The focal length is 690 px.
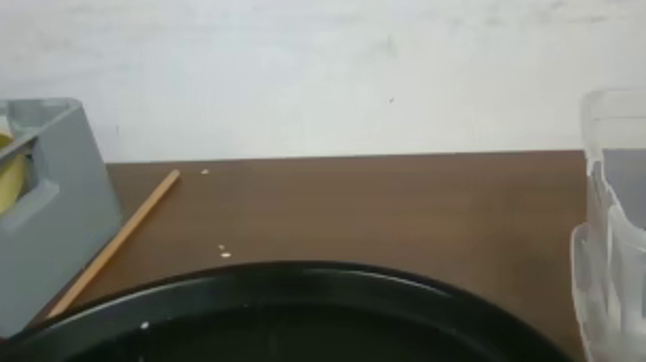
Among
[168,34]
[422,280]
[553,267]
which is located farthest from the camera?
[168,34]

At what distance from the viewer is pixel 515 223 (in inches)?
19.45

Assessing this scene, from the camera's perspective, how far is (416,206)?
0.537 meters

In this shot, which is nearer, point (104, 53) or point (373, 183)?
point (373, 183)

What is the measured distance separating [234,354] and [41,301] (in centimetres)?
15.7

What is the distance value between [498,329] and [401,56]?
11.91 inches

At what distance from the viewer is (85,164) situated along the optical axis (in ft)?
1.730

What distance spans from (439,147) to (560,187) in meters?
0.125

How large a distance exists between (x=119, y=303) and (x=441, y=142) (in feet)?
1.057

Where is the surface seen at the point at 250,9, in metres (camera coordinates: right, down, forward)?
(-0.059, -0.146, 0.607)

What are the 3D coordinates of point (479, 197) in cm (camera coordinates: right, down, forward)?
(12.6, 1.4, 53.9)

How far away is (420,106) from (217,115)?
0.189 metres

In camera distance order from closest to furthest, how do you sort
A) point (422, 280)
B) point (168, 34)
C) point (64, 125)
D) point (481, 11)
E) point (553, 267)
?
point (422, 280), point (553, 267), point (64, 125), point (481, 11), point (168, 34)

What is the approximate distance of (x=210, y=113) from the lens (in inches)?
25.75

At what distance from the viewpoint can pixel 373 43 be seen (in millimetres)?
596

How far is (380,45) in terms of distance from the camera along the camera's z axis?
1.955 ft

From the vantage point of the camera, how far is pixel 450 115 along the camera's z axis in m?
0.610

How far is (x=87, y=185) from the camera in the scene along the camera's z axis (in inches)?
20.79

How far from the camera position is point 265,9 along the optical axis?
60.4 cm

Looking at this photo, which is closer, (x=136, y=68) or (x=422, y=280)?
(x=422, y=280)

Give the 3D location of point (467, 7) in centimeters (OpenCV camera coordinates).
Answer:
(12.0, -14.2, 56.8)

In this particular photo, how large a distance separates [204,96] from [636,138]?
384mm

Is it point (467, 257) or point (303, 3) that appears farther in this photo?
point (303, 3)
